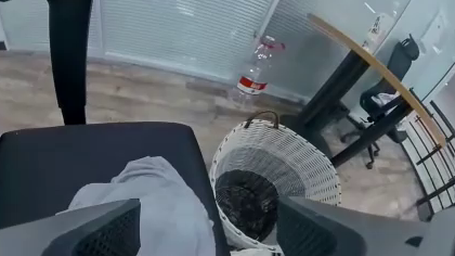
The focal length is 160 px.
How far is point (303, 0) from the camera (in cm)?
84.9
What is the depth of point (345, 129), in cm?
144.2
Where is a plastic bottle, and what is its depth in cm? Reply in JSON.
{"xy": [250, 85], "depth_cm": 103.2}
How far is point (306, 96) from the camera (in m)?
1.47
